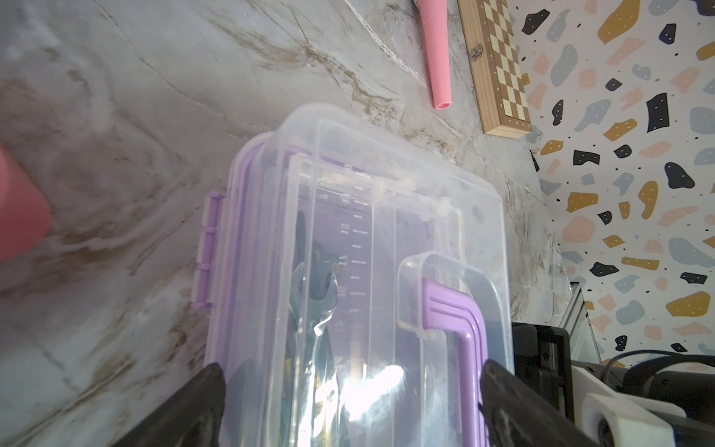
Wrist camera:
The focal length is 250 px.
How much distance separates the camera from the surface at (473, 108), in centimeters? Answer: 41 centimeters.
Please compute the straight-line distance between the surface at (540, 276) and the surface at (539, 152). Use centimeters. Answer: 27 centimeters.
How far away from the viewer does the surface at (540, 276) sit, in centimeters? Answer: 47 centimeters.
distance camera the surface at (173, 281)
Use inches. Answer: 6 inches.
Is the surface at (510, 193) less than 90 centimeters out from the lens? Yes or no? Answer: Yes.
